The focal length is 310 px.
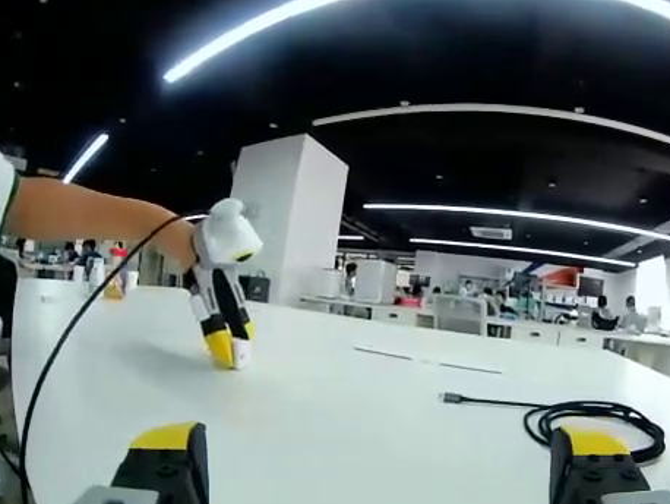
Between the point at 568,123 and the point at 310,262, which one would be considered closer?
the point at 568,123

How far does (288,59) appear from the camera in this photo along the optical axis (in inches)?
94.24

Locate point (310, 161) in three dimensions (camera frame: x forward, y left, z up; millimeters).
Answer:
(3548, 301, 1065)

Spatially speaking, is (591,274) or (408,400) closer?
(408,400)

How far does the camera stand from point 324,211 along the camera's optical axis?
382.0 cm

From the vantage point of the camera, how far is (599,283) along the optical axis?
3796mm

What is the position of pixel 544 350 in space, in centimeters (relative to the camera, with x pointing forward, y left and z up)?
(71.6, -60.9, -27.4)

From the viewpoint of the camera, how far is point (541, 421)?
22.4cm

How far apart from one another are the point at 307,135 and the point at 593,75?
303.4cm

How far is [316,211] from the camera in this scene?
3696 millimetres

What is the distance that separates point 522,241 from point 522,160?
2252mm

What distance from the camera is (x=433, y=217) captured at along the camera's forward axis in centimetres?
513.1

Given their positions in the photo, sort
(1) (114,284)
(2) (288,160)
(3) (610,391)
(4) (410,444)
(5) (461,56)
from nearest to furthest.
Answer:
(4) (410,444) < (3) (610,391) < (1) (114,284) < (5) (461,56) < (2) (288,160)

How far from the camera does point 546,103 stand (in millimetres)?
2118

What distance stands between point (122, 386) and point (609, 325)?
3585mm

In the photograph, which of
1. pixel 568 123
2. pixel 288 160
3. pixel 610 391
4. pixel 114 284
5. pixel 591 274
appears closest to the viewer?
pixel 610 391

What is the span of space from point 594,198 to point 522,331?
9.569 feet

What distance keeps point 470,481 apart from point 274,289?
10.404 ft

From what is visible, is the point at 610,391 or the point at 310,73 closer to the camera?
the point at 610,391

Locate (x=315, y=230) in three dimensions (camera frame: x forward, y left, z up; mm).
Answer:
(3673, 235, 254)

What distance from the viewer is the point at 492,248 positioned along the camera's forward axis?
16.670 ft

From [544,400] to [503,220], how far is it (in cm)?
506.8

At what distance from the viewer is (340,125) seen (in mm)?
3391
